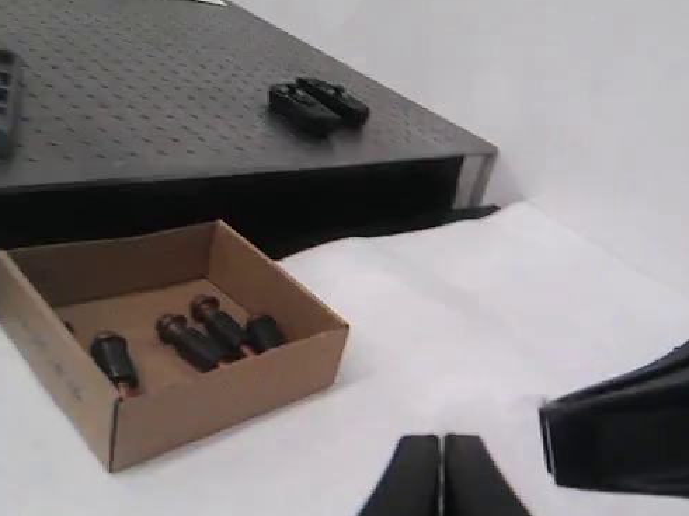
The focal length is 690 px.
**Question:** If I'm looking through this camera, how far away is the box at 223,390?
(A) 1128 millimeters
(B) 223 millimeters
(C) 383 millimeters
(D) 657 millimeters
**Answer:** C

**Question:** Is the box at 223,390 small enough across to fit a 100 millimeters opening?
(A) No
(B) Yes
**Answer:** A

